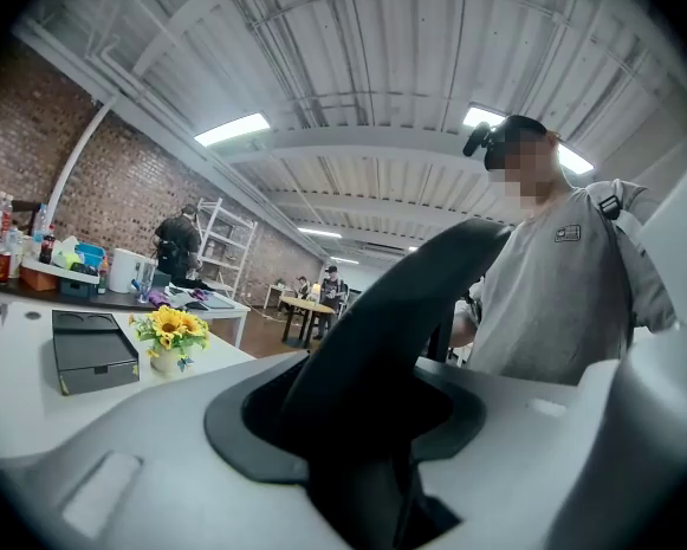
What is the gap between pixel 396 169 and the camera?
2.304 m

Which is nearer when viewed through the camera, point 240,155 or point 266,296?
point 240,155

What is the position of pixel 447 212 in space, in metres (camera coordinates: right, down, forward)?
(1.905, -1.138, 2.895)

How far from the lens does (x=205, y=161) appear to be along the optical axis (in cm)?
230.6

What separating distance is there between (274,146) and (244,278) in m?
3.227

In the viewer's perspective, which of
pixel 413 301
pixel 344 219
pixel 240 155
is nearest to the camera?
pixel 413 301

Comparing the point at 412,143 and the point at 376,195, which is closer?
the point at 412,143

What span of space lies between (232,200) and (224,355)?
3.732 metres

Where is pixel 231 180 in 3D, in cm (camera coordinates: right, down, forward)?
(-224.5, -188.5, 295.0)

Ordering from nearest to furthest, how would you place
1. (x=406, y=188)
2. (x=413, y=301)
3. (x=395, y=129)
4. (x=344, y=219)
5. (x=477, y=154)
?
1. (x=413, y=301)
2. (x=477, y=154)
3. (x=395, y=129)
4. (x=406, y=188)
5. (x=344, y=219)

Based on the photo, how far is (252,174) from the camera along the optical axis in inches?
127.33

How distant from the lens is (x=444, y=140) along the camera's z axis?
1.443 m

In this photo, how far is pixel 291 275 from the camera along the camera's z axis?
554.1cm

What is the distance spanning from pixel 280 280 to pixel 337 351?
582.7 cm

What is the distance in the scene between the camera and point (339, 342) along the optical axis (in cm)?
6.7

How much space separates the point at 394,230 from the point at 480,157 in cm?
313.5

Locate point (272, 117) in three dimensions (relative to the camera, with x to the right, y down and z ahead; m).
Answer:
(-0.907, -2.015, 1.732)

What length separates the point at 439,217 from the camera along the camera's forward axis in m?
2.933

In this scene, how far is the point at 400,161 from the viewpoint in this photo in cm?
212.1

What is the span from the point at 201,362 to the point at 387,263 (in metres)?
4.914

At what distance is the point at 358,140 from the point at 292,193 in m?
2.492

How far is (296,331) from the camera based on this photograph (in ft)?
12.271

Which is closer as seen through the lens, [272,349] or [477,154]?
[477,154]
